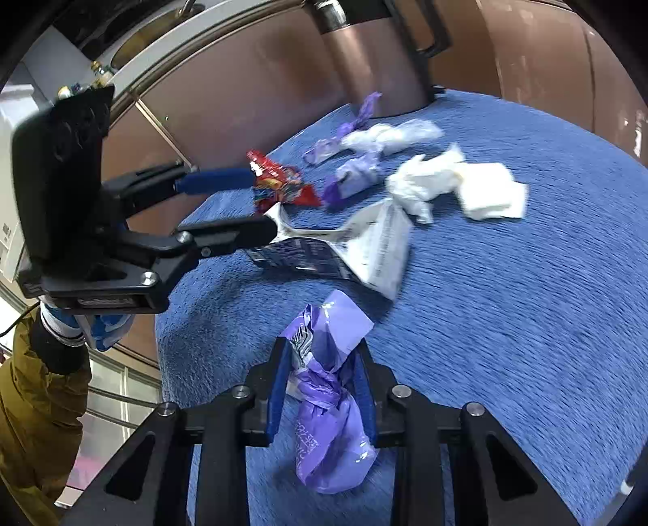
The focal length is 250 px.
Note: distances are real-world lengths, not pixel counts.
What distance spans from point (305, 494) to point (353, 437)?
5.9 cm

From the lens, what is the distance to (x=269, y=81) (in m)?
0.369

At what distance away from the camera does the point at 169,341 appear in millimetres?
239

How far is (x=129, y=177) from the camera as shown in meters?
0.131

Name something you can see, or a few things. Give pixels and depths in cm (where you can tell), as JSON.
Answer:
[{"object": "olive sleeve", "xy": [32, 404]}, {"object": "packet", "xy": [373, 251], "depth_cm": 13.3}, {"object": "crumpled purple wrapper", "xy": [327, 404], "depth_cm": 10.6}]

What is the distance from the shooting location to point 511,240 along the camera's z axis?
5.26 inches

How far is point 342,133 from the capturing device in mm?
268

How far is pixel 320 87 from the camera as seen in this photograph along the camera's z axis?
0.418 meters

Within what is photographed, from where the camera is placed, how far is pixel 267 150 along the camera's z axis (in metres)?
0.464

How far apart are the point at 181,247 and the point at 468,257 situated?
0.550 ft

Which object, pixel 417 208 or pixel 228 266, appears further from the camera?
pixel 228 266

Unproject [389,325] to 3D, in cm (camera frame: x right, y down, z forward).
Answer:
(4.3, 2.6, 14.6)

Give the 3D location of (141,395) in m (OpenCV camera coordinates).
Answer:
(-0.669, 0.429, 0.688)

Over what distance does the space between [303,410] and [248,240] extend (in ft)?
0.296

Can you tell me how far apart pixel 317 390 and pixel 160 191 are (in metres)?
0.158

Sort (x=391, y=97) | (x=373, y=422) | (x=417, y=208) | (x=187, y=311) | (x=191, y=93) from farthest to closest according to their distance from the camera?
1. (x=191, y=93)
2. (x=391, y=97)
3. (x=187, y=311)
4. (x=417, y=208)
5. (x=373, y=422)

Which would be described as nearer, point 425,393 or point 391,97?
point 425,393

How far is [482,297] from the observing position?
0.413 feet
